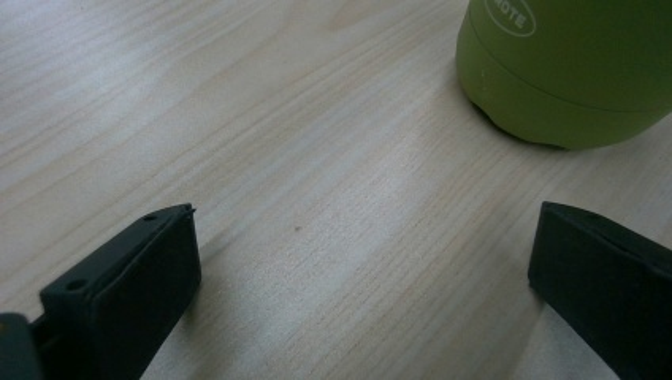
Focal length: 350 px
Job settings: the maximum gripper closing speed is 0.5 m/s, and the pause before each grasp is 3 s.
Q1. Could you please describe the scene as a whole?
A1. A pale surface with a wood-grain pattern fills most of the view. Part of a rounded green object bearing a light oval logo is visible at the upper right, cut off by the edge of the image. Two black gripper jaws extend into view from the lower left and lower right, with nothing held between them.

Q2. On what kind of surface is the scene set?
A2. A light wood-grain surface

Q3. How far away does the point located at <572, 72> sit from the point where this was shot?
A3. around 8.7 centimetres

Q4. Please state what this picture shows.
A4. The picture shows the two black jaws of a gripper over a pale wood-grain surface, with part of a green object at the upper right.

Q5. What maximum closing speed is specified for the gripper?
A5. 0.5 m/s

